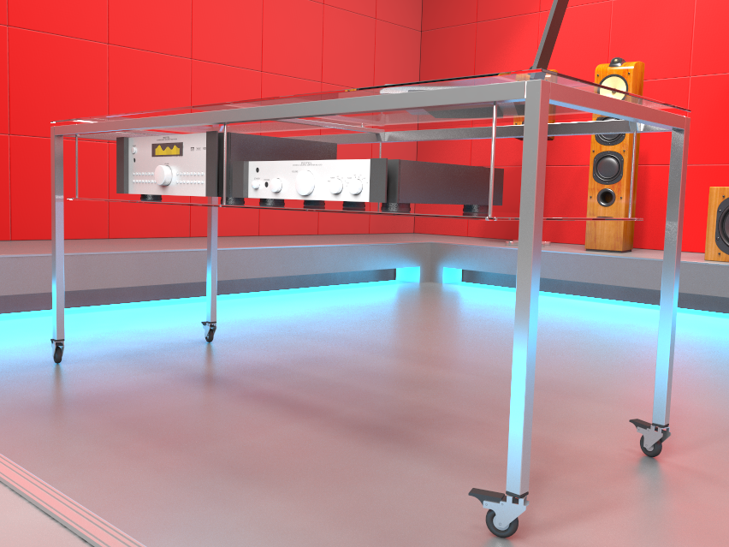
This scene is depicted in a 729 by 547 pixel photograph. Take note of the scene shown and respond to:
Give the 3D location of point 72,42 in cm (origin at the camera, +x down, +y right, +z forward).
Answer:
(-114, -145, 375)

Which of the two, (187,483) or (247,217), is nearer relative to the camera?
(187,483)

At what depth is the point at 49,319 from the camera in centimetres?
293

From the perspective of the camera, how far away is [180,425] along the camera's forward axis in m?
1.65

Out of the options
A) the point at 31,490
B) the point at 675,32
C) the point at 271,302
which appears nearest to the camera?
the point at 31,490

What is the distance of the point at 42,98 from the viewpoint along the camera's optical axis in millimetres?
3667

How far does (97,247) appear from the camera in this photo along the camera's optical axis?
11.0ft

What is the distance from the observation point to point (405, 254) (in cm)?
450

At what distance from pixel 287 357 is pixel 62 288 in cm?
69

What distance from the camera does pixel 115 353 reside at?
236 centimetres

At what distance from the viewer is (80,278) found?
10.0 ft

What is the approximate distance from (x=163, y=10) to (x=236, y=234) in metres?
1.32

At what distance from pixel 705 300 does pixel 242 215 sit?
2616 millimetres

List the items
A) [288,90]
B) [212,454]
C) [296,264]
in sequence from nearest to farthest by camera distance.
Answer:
1. [212,454]
2. [296,264]
3. [288,90]

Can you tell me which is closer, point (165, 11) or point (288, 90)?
point (165, 11)

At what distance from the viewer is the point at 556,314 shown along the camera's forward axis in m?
3.48

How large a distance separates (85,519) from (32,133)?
347 centimetres

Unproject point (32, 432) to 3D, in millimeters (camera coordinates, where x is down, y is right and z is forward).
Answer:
(329, -687, 1568)

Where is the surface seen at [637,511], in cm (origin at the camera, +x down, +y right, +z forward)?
(39, 45, 126)

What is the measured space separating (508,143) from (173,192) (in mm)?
3743

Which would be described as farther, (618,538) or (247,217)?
(247,217)

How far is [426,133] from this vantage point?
1.87 meters

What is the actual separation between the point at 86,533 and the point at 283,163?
104cm
